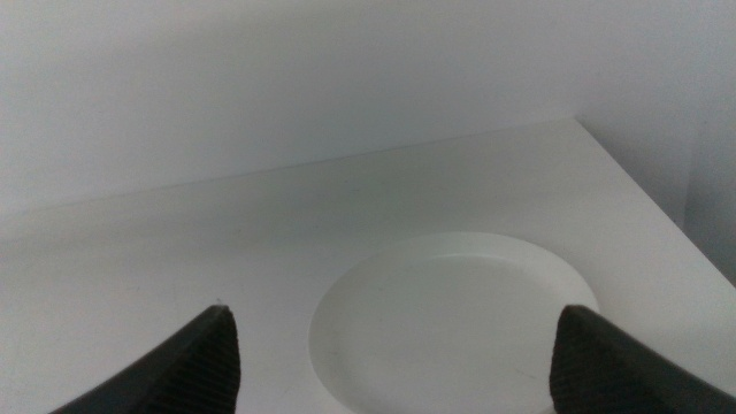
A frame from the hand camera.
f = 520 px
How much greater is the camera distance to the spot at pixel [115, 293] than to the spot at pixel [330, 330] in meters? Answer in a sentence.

My estimate is 0.11 metres.

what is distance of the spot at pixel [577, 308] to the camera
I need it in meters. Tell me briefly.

About 0.11 metres from the camera.

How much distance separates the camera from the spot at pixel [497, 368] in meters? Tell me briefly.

0.31 metres.

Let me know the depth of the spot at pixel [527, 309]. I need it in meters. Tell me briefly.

Around 0.35 metres.

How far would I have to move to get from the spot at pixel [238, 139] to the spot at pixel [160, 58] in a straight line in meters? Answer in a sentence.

It comes to 0.12 metres.

